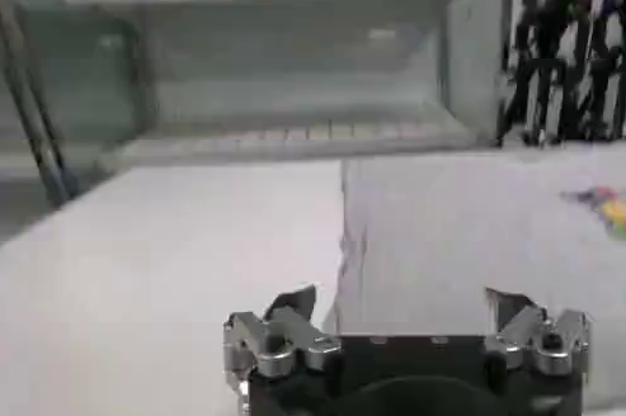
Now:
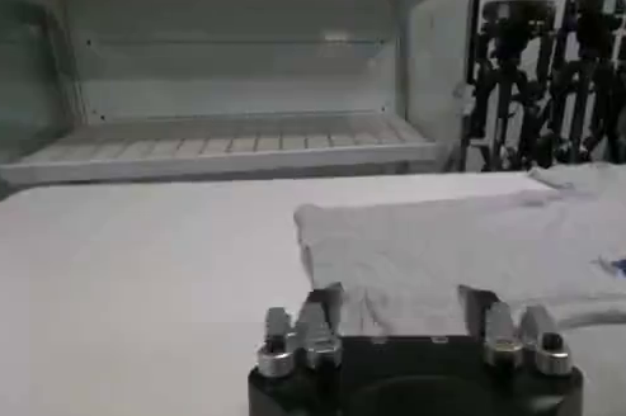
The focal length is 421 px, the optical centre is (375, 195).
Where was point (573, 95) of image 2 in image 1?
[615, 78]
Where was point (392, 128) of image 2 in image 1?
[434, 117]
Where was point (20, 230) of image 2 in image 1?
[130, 202]
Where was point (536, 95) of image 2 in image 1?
[575, 80]
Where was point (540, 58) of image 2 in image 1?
[577, 44]
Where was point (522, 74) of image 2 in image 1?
[561, 59]
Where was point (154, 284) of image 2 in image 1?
[235, 239]
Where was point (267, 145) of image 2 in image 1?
[317, 135]
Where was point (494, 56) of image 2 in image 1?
[533, 43]
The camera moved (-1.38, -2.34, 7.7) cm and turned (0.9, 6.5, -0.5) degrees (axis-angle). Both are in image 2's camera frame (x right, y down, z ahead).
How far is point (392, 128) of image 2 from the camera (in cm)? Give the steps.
Same point in image 1: (434, 117)
Lens distortion: small
Corrected for the turn = (434, 117) rotated by (-0.9, -6.5, 0.5) degrees = (386, 125)
Disparity in x = 386 - 392 = -6 px, too small to triangulate
Depth ≈ 114.0 cm
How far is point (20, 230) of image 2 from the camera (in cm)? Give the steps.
Same point in image 1: (130, 202)
Lens distortion: small
Corrected for the turn = (130, 202) rotated by (-0.9, -6.5, 0.5) degrees = (61, 207)
Disparity in x = 61 - 20 = 41 px
Pixels from centre = 61 - 375 = -314 px
Depth = (focal length × move right - pixels from centre × move ahead) / disparity = (421 × (-1.38) - (-314) × 7.7) / 41 = (-580.98 - (-2417.8)) / 41 = 1836.82 / 41 = 44.8 cm
